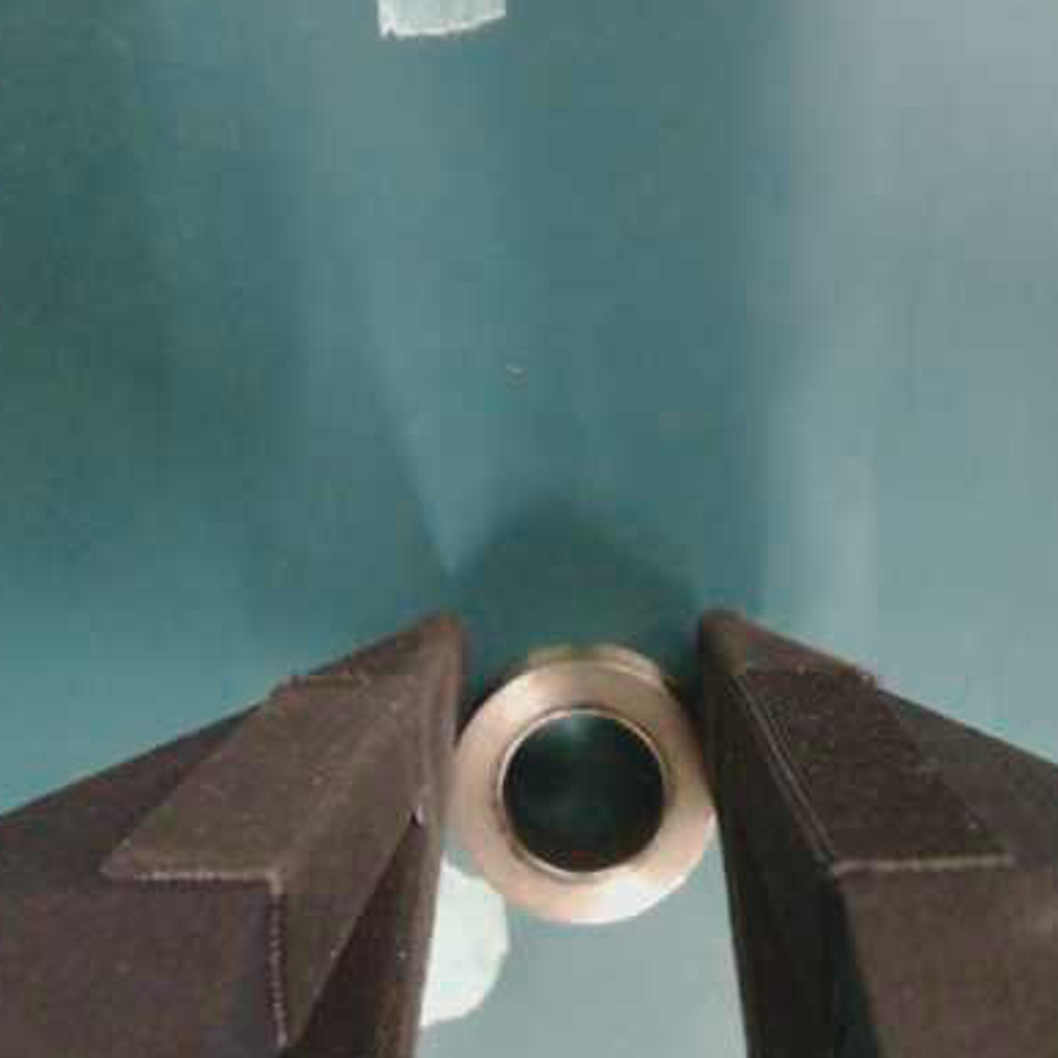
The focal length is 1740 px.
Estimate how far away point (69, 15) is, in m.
0.144
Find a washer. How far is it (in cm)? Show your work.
Pixel: (619, 684)
Edges: (513, 675), (646, 908)
Span in pixels = √((646 - 513)² + (908 - 675)²) = 268 px
Real span ≈ 2.4 cm
Depth = focal length · real span / span in pixels = 1740 · 2.4 / 268 = 15.6 cm
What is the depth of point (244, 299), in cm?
14.9
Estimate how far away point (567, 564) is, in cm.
15.4
